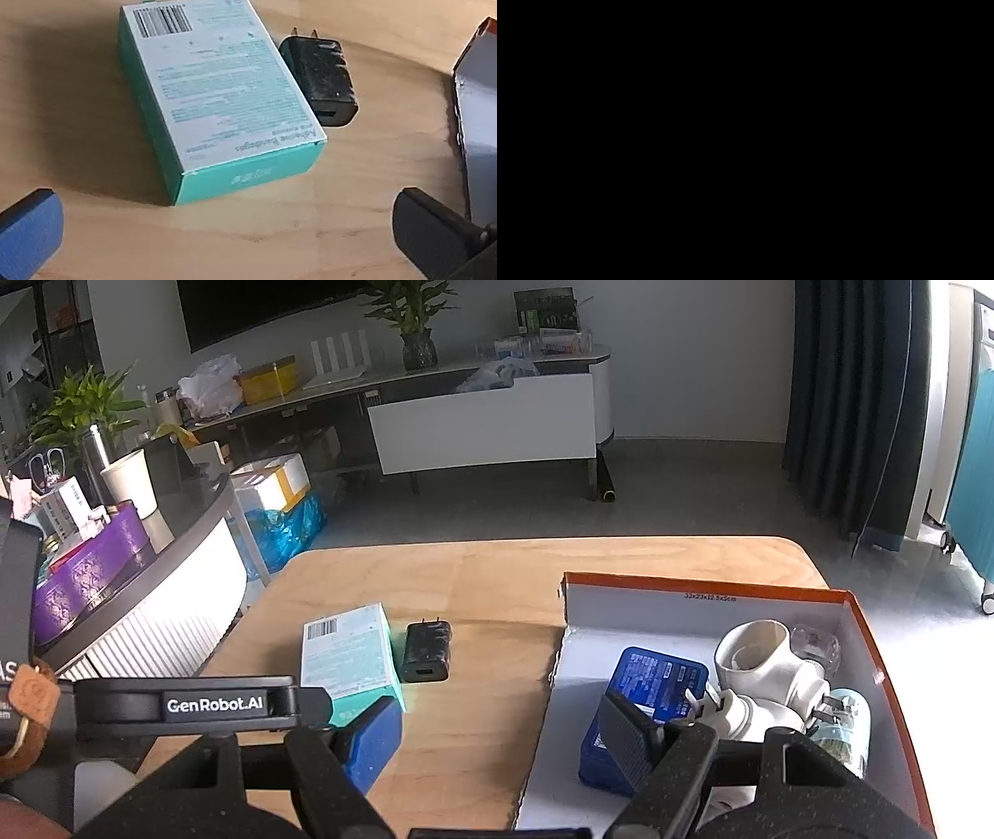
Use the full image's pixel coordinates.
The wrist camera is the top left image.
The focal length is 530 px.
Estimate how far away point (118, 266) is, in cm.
20.0
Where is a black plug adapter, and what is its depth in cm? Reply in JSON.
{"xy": [319, 79], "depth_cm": 26.7}
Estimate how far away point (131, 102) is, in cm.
25.4
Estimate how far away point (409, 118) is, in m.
0.29
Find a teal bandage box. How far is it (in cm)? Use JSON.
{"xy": [218, 95], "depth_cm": 22.9}
